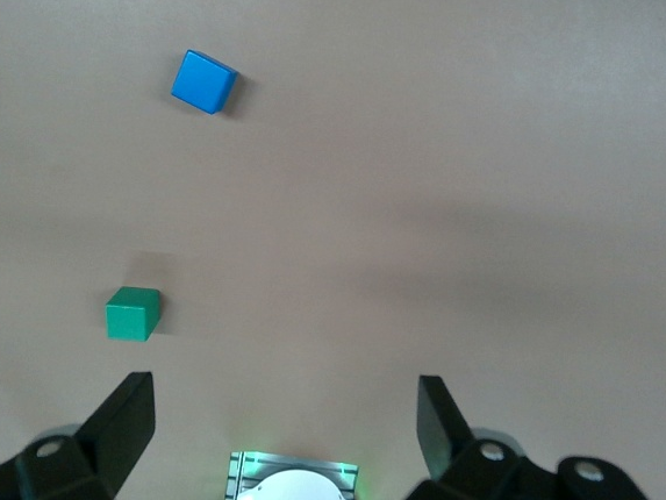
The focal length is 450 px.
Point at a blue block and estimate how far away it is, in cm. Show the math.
Location: (205, 81)
Edge pixels: (179, 70), (228, 93)
Size in pixels = √((228 - 179)² + (93 - 70)²) = 54 px
Physical size ≈ 5.4 cm
Distance = focal length · physical size / size in pixels = 450 · 5.4 / 54 = 45.0 cm
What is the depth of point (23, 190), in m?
0.549
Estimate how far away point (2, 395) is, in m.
0.644
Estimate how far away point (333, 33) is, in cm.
50.3
